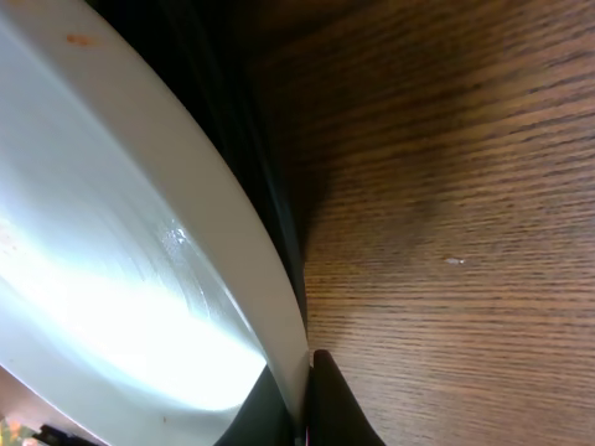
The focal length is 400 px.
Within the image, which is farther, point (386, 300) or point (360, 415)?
point (386, 300)

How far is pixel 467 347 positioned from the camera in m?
0.104

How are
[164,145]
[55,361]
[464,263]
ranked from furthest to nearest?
[55,361], [464,263], [164,145]

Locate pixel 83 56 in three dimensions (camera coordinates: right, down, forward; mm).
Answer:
(-31, -24, 59)

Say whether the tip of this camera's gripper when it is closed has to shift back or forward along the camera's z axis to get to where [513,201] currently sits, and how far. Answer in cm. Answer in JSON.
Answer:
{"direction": "back", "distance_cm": 1.9}

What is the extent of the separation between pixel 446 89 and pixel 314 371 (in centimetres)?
5.8

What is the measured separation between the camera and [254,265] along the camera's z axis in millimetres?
70

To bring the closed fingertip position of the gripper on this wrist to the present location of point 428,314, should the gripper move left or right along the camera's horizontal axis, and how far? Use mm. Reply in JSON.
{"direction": "right", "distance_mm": 33}

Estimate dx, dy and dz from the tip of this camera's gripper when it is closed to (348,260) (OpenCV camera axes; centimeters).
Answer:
(1.3, -2.5, 1.0)

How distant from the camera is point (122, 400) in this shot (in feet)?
0.532

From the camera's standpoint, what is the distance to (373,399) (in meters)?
0.140

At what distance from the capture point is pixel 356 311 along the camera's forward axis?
0.116 m

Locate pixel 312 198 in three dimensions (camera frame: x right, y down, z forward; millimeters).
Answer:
(4, -6, 99)

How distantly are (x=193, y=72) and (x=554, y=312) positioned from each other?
0.094m

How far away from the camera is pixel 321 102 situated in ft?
0.271

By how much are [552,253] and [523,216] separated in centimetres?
1.0

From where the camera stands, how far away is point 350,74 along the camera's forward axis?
0.076 meters

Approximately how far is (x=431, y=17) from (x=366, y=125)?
0.90 inches

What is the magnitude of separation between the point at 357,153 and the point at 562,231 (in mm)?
42

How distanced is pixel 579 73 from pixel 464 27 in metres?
0.019

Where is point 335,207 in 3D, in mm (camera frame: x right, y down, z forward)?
(9, -4, 97)

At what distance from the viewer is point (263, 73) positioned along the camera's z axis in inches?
3.34

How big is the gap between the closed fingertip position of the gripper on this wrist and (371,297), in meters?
0.028

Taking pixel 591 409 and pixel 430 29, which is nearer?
pixel 430 29

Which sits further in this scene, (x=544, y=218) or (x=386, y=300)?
(x=386, y=300)

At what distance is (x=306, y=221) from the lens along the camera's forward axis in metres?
0.104

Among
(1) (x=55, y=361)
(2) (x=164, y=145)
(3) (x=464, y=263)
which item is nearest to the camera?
(2) (x=164, y=145)
